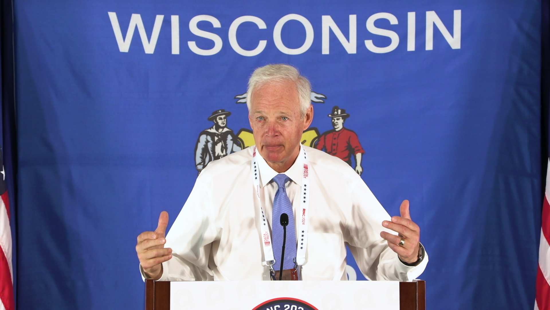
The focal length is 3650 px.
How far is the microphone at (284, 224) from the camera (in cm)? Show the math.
Edges: (282, 213), (281, 279)
Real size across the view: about 15.6 cm
Size in the image = sqrt((282 - 281)^2 + (279 - 213)^2) = 66 px
Distance = focal length * real size / size in the image = 3650 * 15.6 / 66 = 862.7 cm
